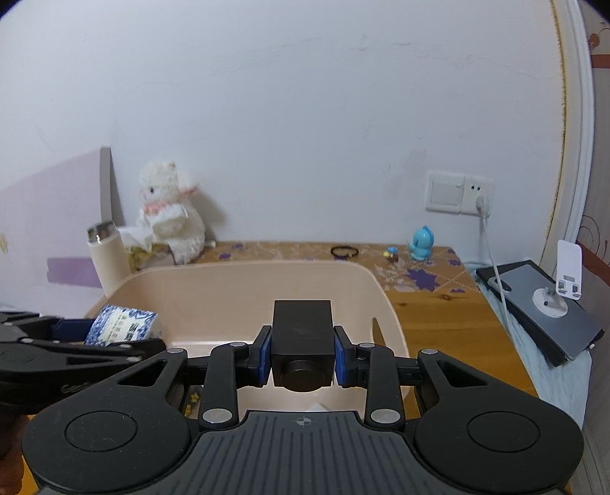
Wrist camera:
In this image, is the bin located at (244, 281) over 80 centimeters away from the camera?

nope

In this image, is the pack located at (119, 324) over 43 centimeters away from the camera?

nope

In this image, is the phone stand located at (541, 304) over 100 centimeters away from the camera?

nope

